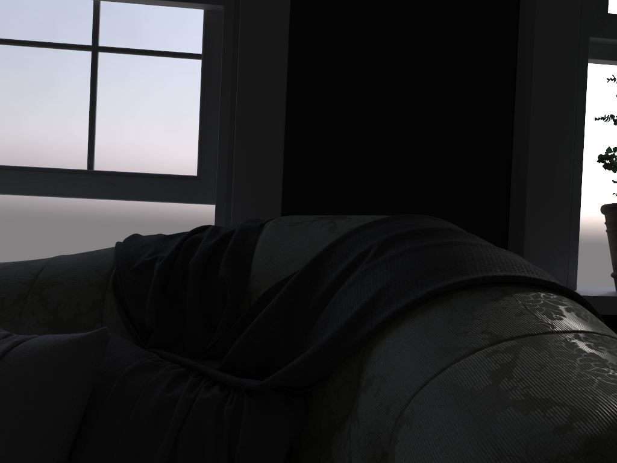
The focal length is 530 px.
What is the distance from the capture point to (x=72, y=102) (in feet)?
6.46

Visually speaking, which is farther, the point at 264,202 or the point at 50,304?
the point at 264,202

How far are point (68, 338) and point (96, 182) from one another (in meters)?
1.05

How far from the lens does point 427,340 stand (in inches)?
29.0

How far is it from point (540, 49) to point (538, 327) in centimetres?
171

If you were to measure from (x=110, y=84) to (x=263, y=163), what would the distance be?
646 mm

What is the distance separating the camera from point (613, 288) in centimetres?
228

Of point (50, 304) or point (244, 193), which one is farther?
point (244, 193)

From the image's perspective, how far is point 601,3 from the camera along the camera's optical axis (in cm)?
208

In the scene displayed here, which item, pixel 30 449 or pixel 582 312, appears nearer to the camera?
pixel 582 312

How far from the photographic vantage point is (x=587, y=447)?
1.46 feet

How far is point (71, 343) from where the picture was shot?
3.36ft

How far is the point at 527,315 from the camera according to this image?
0.70 meters

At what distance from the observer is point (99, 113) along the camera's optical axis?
1.98 m

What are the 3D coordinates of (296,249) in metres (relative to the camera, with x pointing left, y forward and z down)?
(0.03, 1.20, 0.02)

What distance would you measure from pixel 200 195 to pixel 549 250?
1.34 m

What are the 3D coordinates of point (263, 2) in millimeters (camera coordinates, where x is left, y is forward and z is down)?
(162, 1923, -861)

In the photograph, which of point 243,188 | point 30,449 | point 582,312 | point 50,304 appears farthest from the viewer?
point 243,188

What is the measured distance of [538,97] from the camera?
2.03 meters

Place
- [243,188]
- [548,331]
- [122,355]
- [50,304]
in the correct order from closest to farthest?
1. [548,331]
2. [122,355]
3. [50,304]
4. [243,188]

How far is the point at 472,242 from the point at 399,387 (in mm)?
340

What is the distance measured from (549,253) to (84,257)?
1.65m

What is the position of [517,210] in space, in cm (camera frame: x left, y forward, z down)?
(-82, 211, -13)
